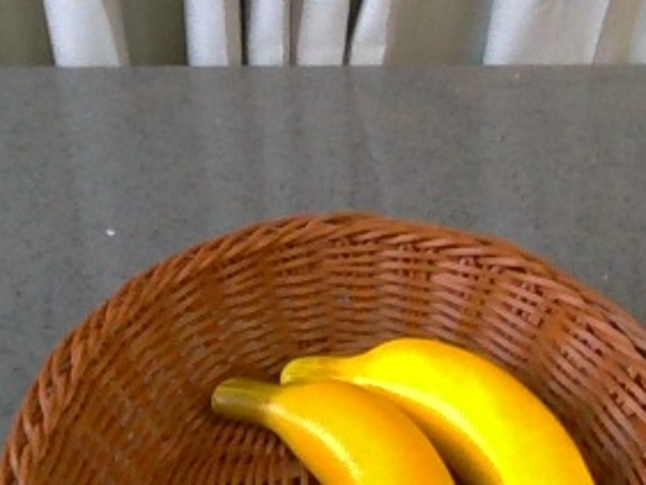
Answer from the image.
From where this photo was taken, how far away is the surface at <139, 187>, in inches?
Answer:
21.2 inches.
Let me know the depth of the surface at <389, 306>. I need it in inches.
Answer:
15.9 inches.
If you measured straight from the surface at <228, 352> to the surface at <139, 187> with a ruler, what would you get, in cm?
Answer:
18.0 centimeters.
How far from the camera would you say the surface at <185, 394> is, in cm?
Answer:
37.5 centimeters.
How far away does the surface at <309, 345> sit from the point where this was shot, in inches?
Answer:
15.9 inches.
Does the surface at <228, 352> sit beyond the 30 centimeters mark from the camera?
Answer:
Yep.
